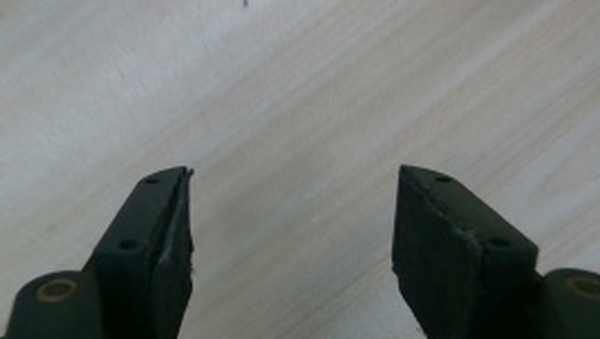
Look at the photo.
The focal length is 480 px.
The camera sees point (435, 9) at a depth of 14.7 centimeters.
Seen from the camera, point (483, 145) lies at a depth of 14.9 centimeters.
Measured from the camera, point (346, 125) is 14.4 centimeters away.
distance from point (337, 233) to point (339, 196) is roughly 1.1 centimeters
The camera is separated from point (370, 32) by 14.5 centimeters.
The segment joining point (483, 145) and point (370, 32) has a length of 4.8 centimeters.
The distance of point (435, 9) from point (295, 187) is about 6.7 centimeters.
